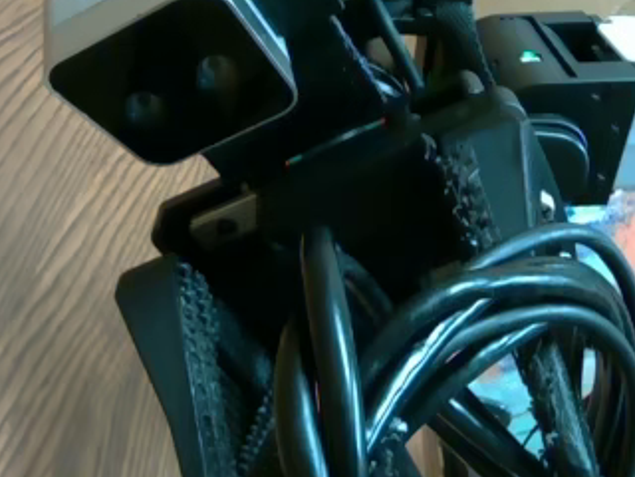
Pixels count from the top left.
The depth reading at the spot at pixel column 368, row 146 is 0.162 metres.
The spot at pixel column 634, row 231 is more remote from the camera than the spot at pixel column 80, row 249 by 0.563 metres.
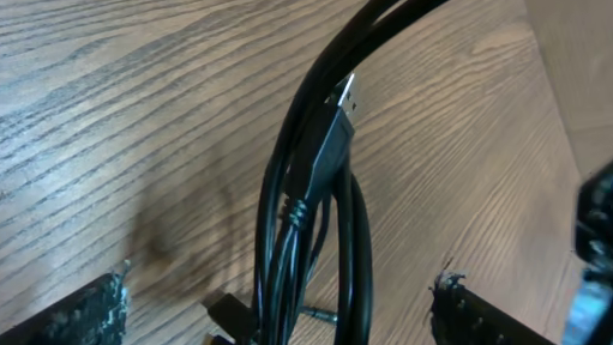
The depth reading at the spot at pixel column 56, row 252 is 0.181 metres.
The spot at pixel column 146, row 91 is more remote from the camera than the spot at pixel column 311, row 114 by 0.075 metres.
